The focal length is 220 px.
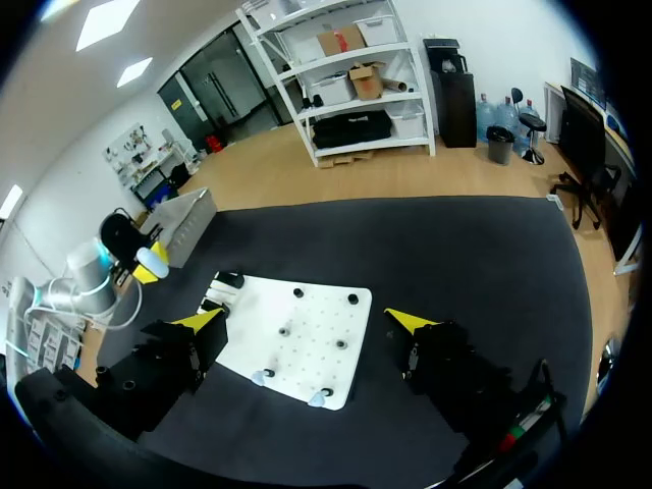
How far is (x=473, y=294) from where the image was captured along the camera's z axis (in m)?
0.209

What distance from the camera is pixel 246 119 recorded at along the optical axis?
11.612 ft

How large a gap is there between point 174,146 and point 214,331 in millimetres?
4980

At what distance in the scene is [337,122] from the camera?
1.826m

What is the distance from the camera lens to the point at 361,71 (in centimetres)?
117.8

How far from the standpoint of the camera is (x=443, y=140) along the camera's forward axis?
5.345 ft

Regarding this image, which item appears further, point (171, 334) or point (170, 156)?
point (170, 156)

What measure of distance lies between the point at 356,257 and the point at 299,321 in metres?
0.125

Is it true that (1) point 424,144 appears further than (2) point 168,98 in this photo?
No

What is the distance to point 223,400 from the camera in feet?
0.748

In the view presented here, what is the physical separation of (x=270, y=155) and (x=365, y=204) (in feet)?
8.800

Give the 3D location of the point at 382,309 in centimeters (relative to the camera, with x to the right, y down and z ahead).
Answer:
(8.8, 8.9, 25.1)

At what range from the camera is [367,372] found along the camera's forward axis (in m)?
0.206

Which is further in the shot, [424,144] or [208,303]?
[424,144]

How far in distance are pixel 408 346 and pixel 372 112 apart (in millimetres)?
2093

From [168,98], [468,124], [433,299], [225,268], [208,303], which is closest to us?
[433,299]

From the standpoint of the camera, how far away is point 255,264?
1.275 feet

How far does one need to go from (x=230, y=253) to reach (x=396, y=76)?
200.5 centimetres

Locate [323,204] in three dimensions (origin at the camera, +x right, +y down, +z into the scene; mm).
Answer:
(22, -68, 432)

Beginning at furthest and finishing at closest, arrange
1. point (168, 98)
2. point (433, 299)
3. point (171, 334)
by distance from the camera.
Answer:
point (168, 98), point (433, 299), point (171, 334)

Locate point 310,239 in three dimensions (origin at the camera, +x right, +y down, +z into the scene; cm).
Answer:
(-0.4, 0.3, 37.7)

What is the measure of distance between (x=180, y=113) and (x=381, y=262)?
522.7cm

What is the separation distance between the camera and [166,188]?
3.205 m
